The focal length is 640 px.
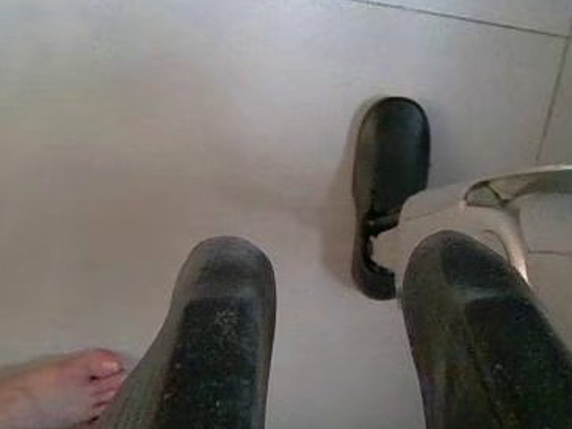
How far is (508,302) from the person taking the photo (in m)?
0.073

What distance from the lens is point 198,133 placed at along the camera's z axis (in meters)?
0.600

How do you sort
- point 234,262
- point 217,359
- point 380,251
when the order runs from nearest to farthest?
point 217,359
point 234,262
point 380,251

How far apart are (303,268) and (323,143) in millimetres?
125

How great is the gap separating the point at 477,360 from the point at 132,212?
57.8 centimetres

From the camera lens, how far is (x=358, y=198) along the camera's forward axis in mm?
587

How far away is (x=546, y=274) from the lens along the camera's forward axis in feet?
0.675

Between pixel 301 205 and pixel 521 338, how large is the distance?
544 mm

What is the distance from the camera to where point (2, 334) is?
65.2cm

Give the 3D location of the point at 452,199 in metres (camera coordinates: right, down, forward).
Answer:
(0.082, -0.007, 0.308)

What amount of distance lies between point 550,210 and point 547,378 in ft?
0.557

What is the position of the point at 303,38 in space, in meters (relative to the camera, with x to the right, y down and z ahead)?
(0.016, -0.161, 0.580)

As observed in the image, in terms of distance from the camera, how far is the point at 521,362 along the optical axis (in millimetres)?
64

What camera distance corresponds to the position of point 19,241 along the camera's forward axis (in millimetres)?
631

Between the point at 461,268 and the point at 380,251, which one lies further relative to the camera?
the point at 380,251

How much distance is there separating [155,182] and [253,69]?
14.2 cm

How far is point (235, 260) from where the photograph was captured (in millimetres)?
88

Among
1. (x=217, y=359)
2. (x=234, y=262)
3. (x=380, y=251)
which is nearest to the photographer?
(x=217, y=359)

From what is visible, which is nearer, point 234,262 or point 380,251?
point 234,262

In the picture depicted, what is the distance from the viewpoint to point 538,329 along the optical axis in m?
0.070

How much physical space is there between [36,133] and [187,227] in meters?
0.168

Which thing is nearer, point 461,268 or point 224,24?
point 461,268

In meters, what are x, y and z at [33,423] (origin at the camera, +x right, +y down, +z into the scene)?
(-0.250, 0.208, 0.620)
